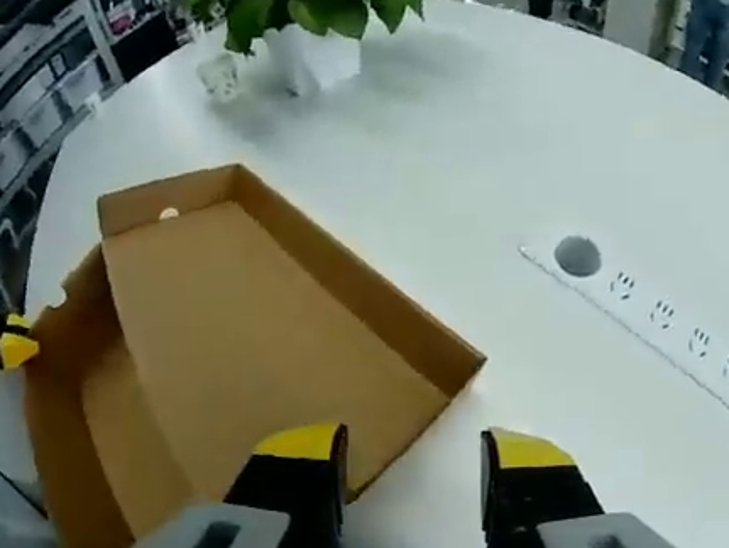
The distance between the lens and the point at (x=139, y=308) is 21 centimeters.
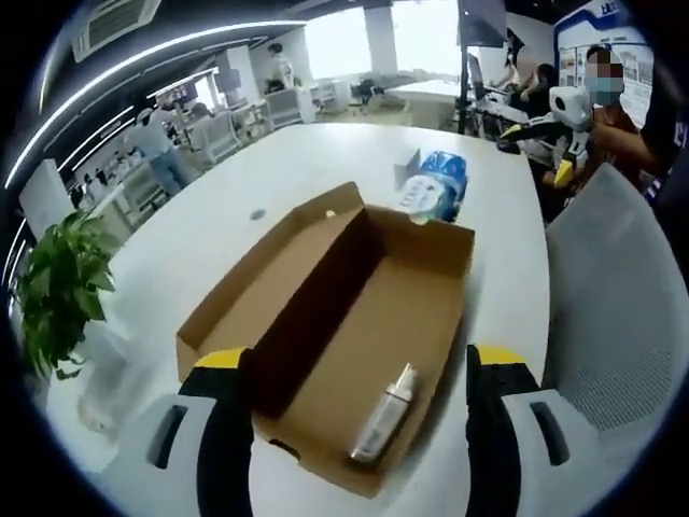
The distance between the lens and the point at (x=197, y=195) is 66 centimeters.
